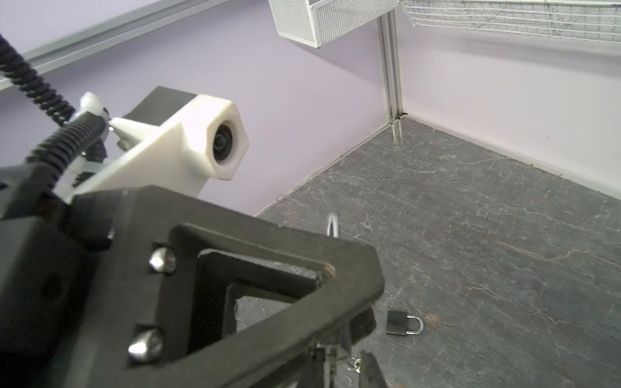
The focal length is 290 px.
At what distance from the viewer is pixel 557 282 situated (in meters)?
0.376

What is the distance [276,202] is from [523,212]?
1.697 feet

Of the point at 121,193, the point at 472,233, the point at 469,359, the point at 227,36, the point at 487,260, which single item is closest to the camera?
the point at 121,193

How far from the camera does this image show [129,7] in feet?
1.579

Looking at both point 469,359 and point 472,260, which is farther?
point 472,260

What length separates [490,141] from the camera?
0.615m

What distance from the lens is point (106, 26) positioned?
464mm

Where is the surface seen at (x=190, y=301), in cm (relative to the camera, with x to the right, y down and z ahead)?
(-3.6, 3.1, 9.2)

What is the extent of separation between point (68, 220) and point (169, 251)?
32mm

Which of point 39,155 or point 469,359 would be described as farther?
point 469,359

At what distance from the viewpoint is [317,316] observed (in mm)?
80

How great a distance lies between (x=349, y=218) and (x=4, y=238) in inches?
21.40

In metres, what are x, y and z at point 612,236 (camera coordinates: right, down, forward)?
(0.457, 0.059, 0.394)

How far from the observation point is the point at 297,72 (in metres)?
0.660

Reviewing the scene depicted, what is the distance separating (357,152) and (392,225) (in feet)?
0.849

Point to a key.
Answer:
(331,387)

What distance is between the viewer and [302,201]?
676 millimetres

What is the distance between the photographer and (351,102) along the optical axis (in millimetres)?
762
